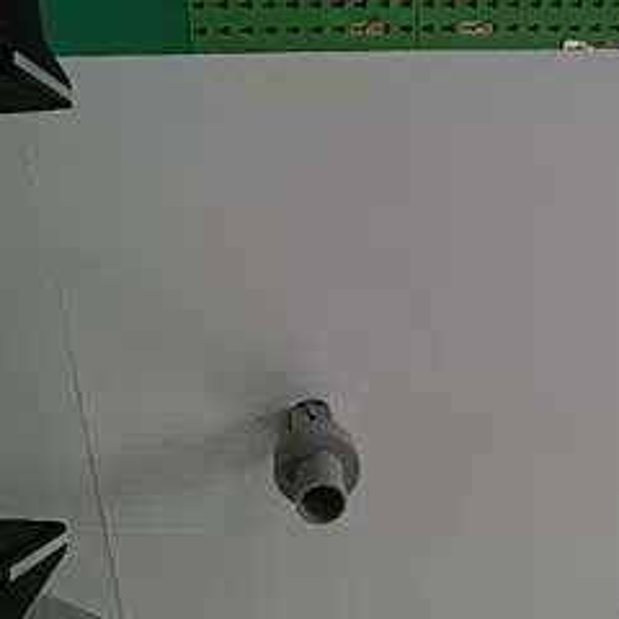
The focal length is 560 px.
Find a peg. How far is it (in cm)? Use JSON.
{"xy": [315, 473], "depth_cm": 39.0}
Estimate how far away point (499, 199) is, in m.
0.461
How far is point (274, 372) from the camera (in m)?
0.485
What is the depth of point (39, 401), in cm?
46.8
